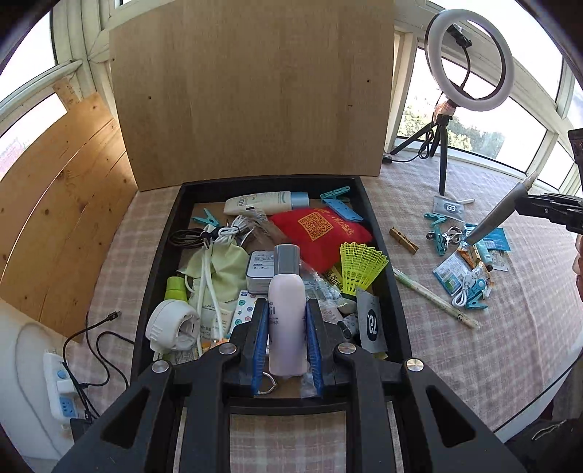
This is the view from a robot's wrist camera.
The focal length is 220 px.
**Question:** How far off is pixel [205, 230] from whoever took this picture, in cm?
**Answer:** Roughly 33.9 centimetres from the viewpoint.

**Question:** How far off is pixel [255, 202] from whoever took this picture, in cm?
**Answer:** Roughly 35.7 centimetres from the viewpoint.

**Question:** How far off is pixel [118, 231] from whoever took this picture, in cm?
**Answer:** Roughly 36.2 centimetres from the viewpoint.

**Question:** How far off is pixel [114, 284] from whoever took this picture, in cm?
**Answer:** Roughly 29.6 centimetres from the viewpoint.

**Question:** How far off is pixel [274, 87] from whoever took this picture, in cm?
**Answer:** Roughly 31.7 centimetres from the viewpoint.

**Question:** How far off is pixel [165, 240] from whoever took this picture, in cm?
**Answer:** Roughly 28.9 centimetres from the viewpoint.

